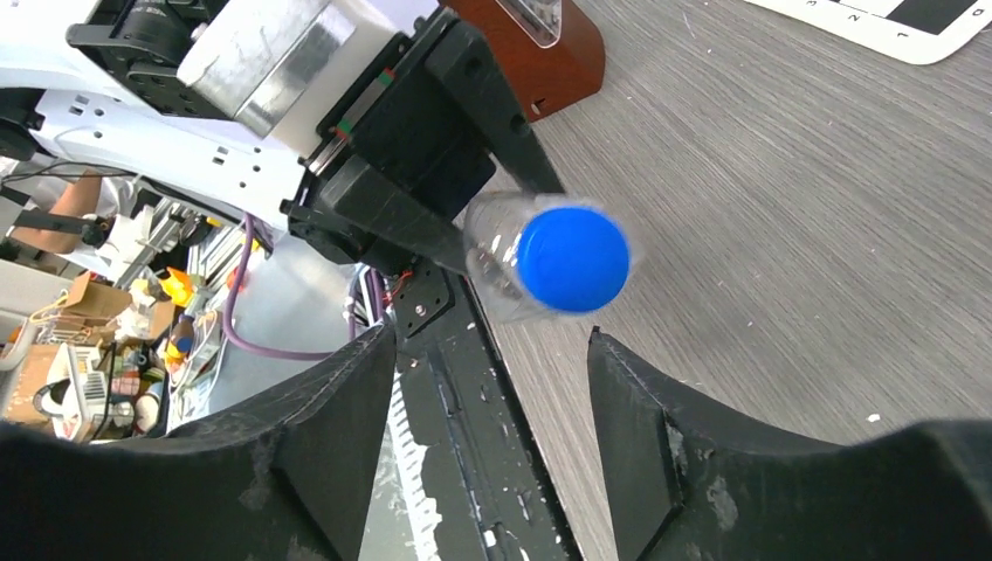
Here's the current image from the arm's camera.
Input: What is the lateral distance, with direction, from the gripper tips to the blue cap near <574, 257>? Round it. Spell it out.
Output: Two centimetres to the right
